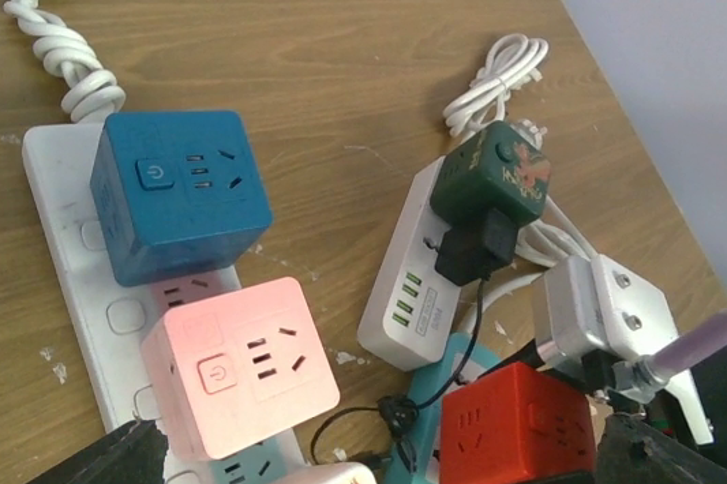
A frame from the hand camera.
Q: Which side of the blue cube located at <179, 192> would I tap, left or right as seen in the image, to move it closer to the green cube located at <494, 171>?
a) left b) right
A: a) left
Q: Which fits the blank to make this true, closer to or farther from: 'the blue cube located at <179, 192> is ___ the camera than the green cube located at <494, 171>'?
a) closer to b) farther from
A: a) closer to
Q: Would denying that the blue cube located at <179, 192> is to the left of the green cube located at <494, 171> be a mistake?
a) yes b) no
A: a) yes
